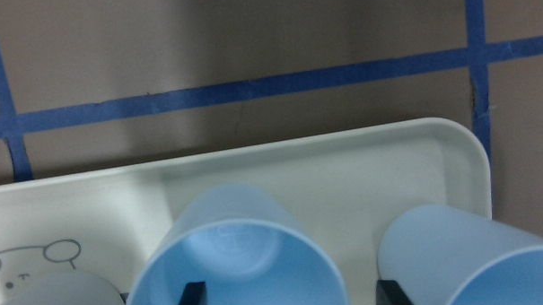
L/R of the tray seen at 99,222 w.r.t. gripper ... left
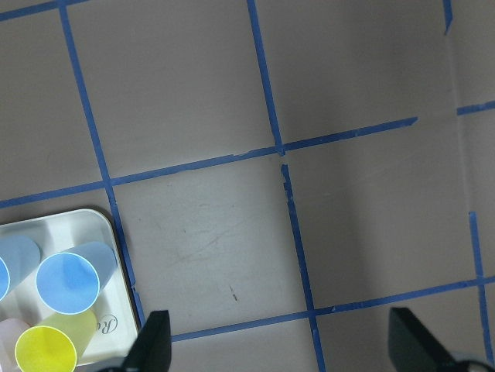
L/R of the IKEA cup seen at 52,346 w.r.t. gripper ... left
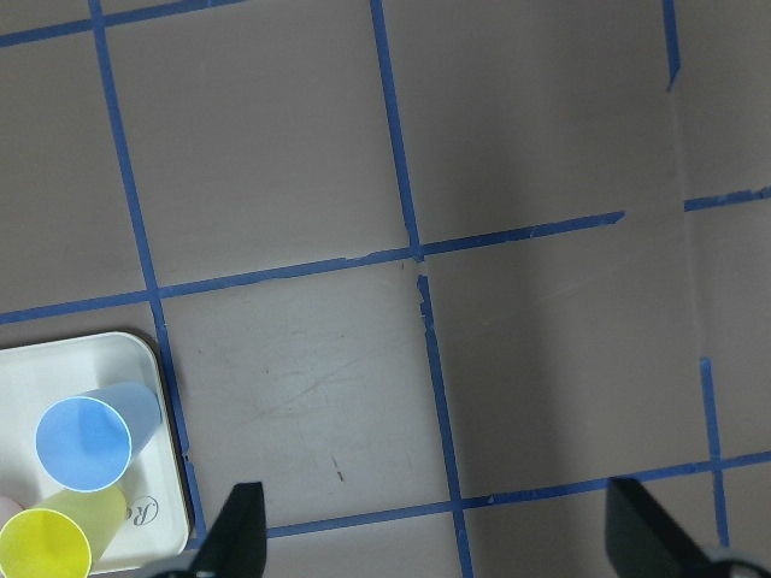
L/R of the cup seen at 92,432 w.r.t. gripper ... left
